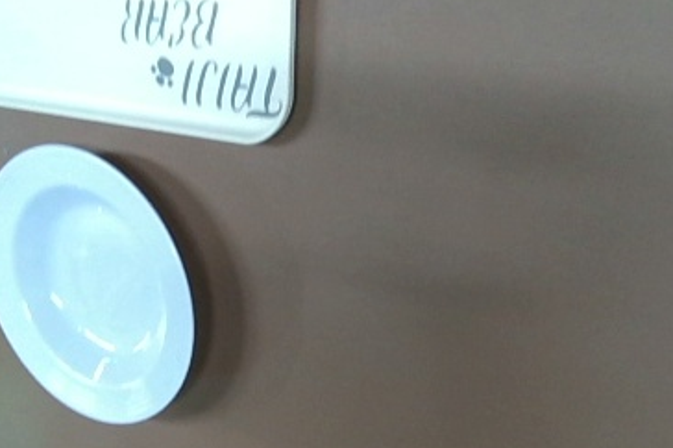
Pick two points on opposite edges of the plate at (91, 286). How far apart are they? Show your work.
Physical size ≈ 21.8 cm
Opposite edges: (33, 149), (142, 421)
Size in pixels = √((142 - 33)² + (421 - 149)²) = 293 px
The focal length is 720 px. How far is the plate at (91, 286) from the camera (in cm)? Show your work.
Depth = focal length × physical size / size in pixels = 720 × 21.8 / 293 = 53.6 cm
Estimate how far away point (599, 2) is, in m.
0.352
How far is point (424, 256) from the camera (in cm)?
43.8
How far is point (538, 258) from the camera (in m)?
0.405
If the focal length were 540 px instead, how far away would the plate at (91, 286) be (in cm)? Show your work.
Depth = focal length × physical size / size in pixels = 540 × 21.8 / 293 = 40.2 cm
